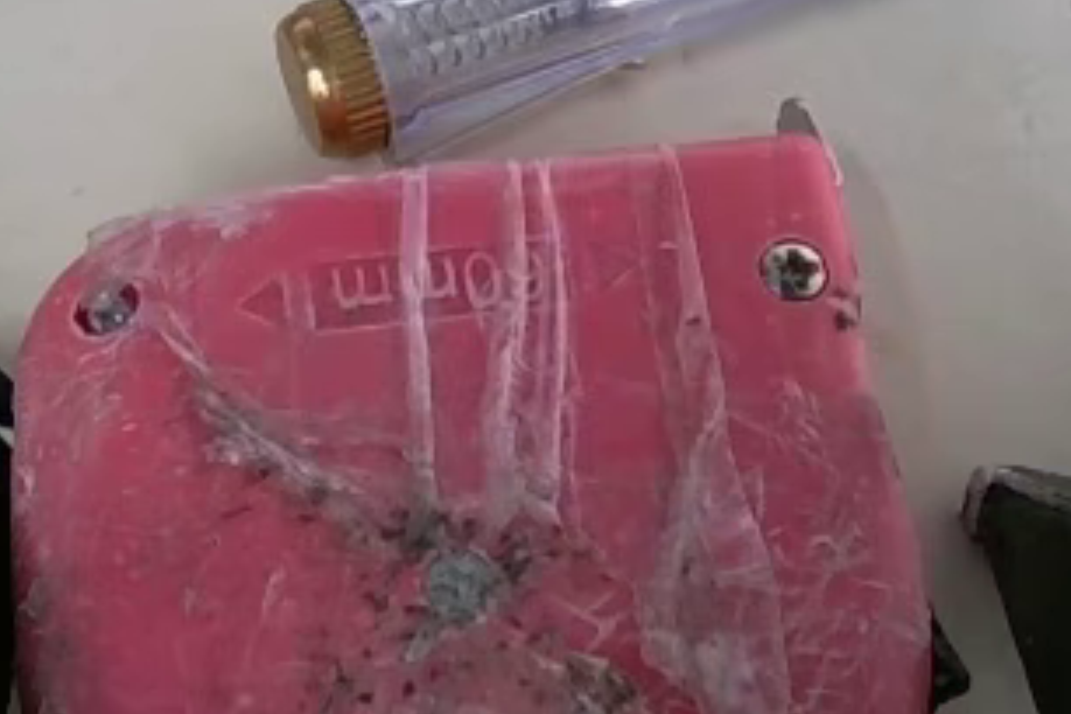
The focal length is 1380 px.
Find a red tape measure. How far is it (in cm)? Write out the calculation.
Pixel: (460, 645)
Opposite edges: (23, 686), (913, 538)
Size in the image = sqrt((913 - 23)**2 + (686 - 538)**2) = 902 px
Physical size ~ 5.6 cm
Distance from the camera = focal length * physical size / size in the image = 1380 * 5.6 / 902 = 8.6 cm
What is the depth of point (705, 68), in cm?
11.8
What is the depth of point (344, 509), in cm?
8.6
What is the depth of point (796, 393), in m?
0.088
